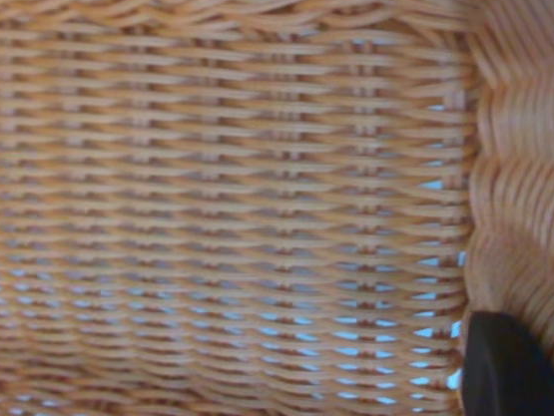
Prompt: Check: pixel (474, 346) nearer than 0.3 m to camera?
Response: Yes

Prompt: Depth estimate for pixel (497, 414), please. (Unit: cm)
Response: Approx. 8.8 cm

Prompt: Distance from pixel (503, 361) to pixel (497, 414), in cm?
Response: Approx. 1.6 cm

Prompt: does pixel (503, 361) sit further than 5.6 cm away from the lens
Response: Yes

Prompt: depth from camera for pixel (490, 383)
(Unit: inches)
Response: Approx. 3.8 in

